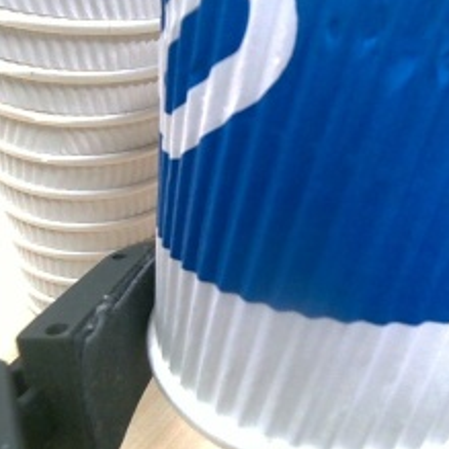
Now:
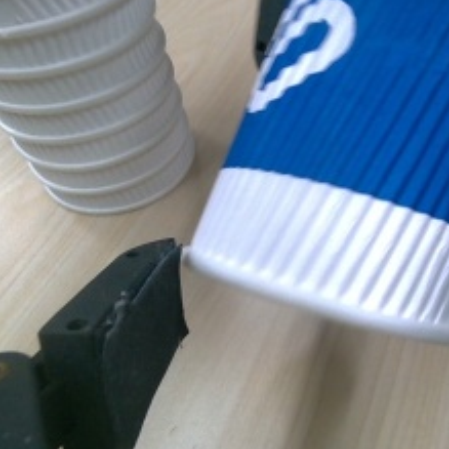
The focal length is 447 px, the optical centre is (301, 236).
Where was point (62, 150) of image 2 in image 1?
[54, 263]
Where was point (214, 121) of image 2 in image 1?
hidden
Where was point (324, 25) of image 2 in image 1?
moved
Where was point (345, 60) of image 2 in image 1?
moved
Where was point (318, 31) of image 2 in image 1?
moved
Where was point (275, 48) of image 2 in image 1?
moved
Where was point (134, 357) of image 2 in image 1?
on the gripper
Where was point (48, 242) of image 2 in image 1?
[2, 347]
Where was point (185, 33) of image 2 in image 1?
hidden
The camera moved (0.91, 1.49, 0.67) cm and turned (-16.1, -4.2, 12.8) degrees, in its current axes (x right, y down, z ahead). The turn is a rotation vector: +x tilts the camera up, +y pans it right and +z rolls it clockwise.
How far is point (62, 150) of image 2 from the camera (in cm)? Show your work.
In image 1: (54, 263)
Lens distortion: small
Corrected for the turn = (54, 263) rotated by (16.1, 4.2, -12.8) degrees = (92, 188)
Disparity in y = 188 − 150 = 38 px
Pixels from centre = 188 − 236 = -48 px
Depth = (focal length × move down − pixels from centre × move ahead) ÷ disparity = (447 × 1.49 − (-48) × 0.67) ÷ 38 = (666.03 − (-32.16)) ÷ 38 = 698.19 ÷ 38 = 18.4 cm
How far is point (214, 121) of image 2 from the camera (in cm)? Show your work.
In image 1: hidden, so can't triangulate
Estimated depth ≈ 25.3 cm
